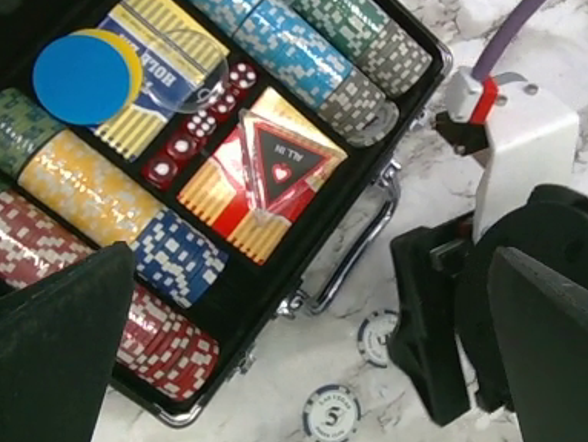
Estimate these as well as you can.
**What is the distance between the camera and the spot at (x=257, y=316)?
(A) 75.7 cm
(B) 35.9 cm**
B

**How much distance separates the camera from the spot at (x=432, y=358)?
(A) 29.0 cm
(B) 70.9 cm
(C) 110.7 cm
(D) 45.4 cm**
A

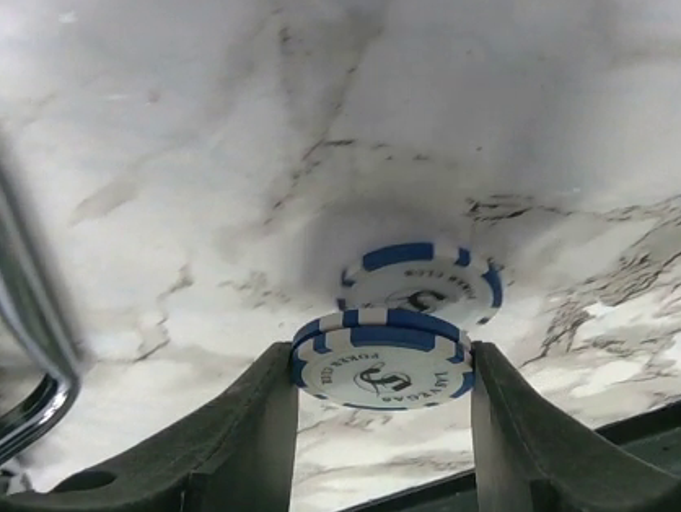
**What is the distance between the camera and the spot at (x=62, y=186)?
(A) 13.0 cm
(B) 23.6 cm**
A

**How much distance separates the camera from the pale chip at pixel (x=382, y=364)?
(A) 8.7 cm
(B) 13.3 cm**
B

